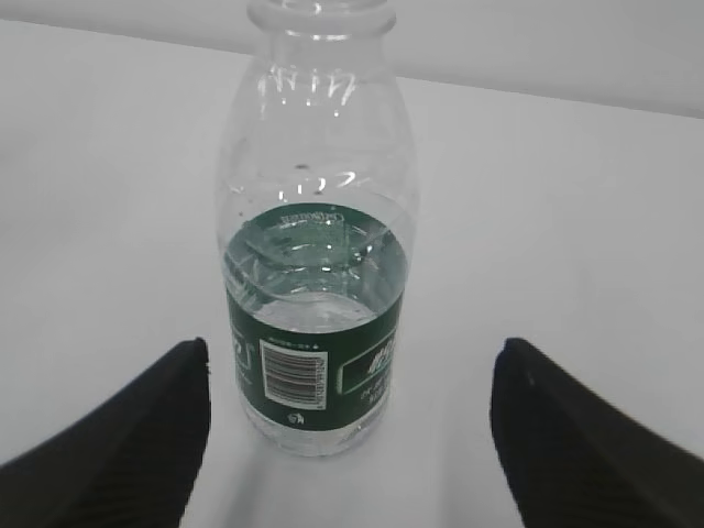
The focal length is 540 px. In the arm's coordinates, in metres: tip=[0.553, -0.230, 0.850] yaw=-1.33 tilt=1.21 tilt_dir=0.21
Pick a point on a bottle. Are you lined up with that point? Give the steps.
Bottle: at (316, 186)
Going straight down, the gripper lands at: (325, 509)
Gap right in the picture ≈ -0.007 m
Gap up in the picture ≈ 0.192 m
Picture right, in the arm's axes = (cos(yaw), sin(yaw)) = (cos(-1.33), sin(-1.33)) = (0.238, -0.971)
Picture up, in the arm's axes = (-sin(yaw), cos(yaw)) = (0.971, 0.238)
Move = gap right × picture right + gap up × picture up = -0.007 × (0.238, -0.971) + 0.192 × (0.971, 0.238) = (0.185, 0.052) m
Target = tip + move = (0.553, -0.230) + (0.185, 0.052) = (0.738, -0.178) m
Distance to move = √(0.185² + 0.052²) = 0.192 m
Lined up (within 0.02 m)? 0.192 ≥ 0.02, so no
